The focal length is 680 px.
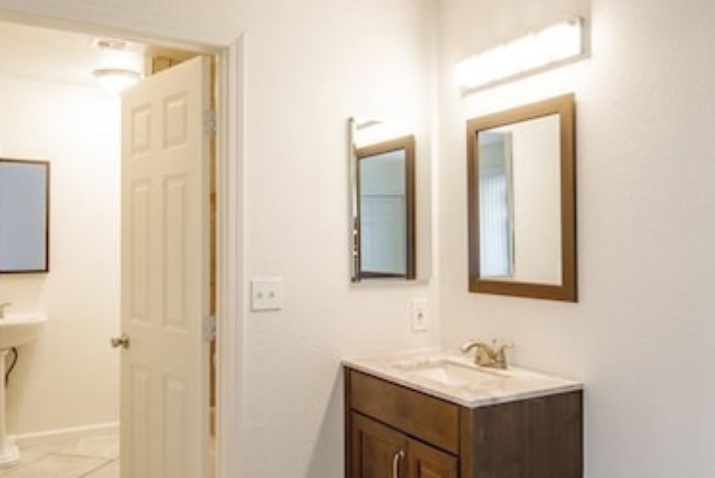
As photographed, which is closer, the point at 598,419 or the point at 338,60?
the point at 598,419

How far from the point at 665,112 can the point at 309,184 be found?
1275 millimetres

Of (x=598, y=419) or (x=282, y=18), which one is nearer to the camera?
(x=598, y=419)

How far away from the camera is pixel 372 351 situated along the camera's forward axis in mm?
2703

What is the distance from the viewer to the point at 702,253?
178 cm

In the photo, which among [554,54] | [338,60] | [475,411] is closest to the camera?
[475,411]

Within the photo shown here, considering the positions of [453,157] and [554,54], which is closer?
[554,54]

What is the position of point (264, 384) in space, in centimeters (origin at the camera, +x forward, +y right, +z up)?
(248, -33, -53)

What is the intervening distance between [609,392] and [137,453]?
76.0 inches

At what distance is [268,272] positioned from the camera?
2498mm

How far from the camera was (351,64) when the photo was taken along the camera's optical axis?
2.70 metres

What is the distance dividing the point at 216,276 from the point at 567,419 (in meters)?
1.30

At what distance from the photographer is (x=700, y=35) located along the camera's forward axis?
1.81m

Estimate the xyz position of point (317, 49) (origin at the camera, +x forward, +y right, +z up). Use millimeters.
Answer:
(2621, -148, 714)

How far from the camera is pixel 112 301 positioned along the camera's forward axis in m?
4.81

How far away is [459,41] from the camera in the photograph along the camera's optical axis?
9.03ft

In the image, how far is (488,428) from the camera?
1.92 m

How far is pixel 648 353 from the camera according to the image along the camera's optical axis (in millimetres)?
1926

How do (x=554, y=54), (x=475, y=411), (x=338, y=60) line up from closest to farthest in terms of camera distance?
(x=475, y=411) → (x=554, y=54) → (x=338, y=60)

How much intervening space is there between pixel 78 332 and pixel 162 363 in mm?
2309

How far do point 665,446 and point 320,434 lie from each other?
1259 mm

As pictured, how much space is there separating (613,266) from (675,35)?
69 centimetres

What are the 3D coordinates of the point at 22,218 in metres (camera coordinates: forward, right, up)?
(4.54, -2.14, 0.12)
